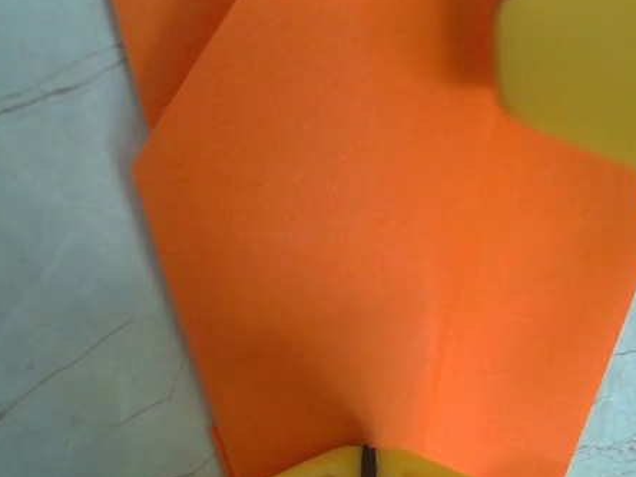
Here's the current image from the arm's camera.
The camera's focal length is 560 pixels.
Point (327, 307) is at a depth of 0.081 metres.
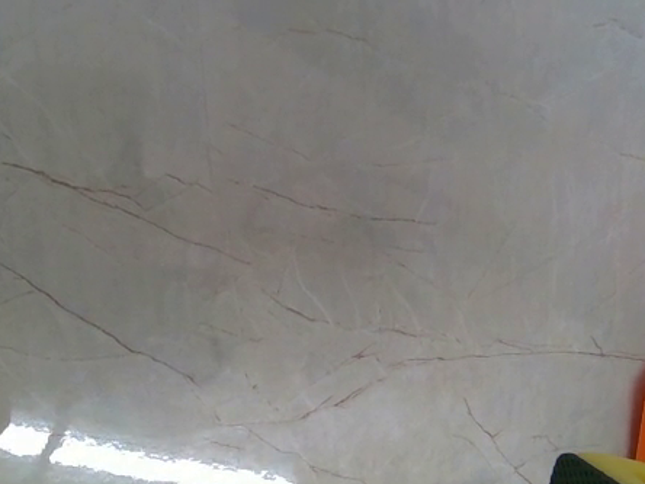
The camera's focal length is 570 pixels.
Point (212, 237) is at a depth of 0.112 metres.
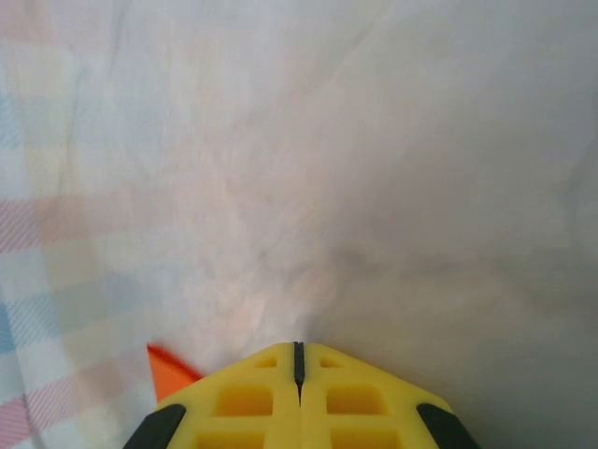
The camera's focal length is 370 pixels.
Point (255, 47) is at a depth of 0.089 metres.
